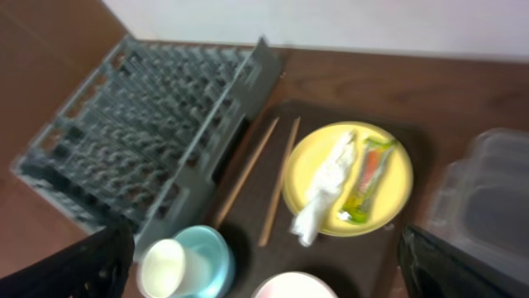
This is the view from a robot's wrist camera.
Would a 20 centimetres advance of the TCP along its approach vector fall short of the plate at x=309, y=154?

Yep.

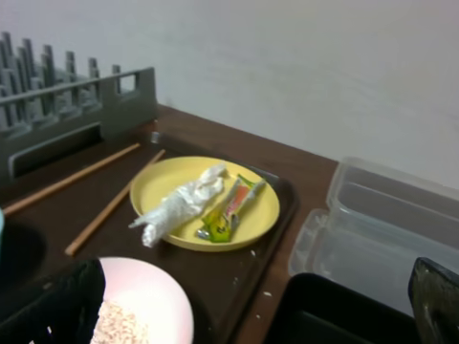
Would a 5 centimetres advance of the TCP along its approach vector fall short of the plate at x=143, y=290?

Yep.

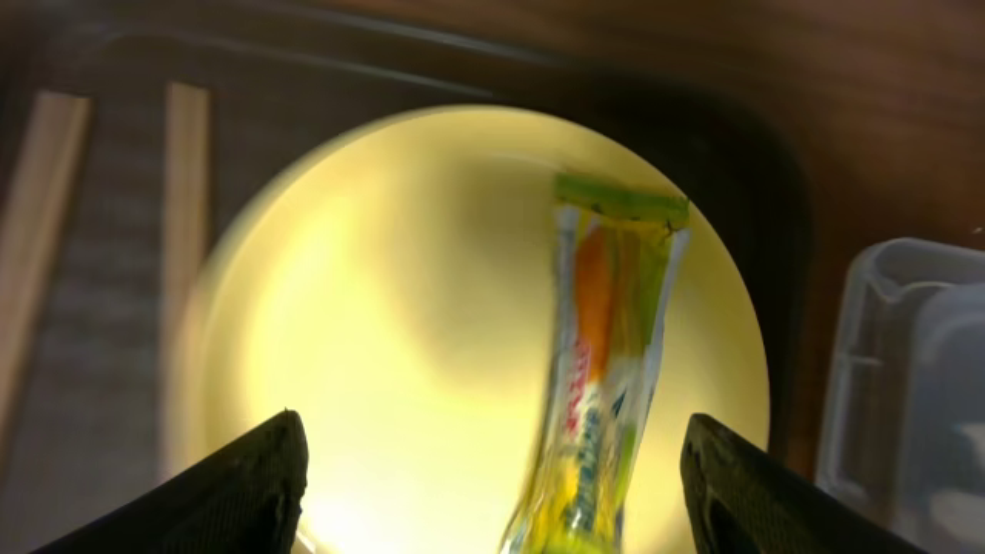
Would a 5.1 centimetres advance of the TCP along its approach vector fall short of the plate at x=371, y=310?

Yep.

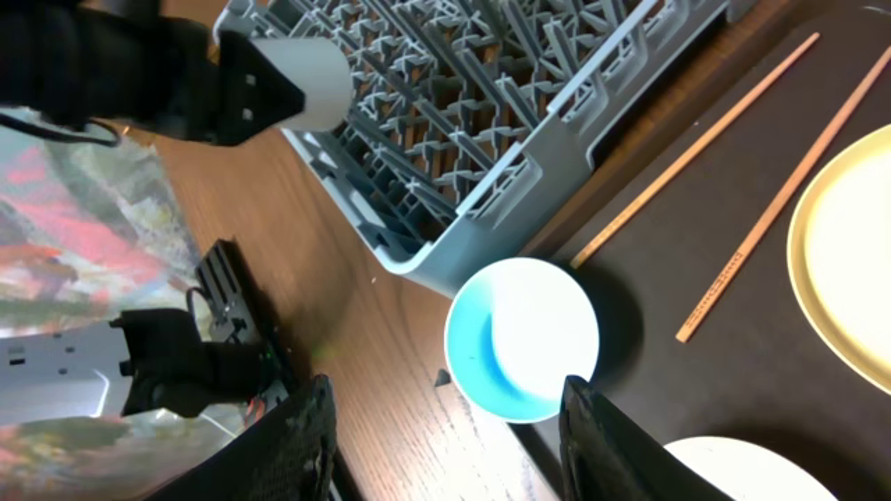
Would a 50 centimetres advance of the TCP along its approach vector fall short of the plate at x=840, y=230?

Nope.

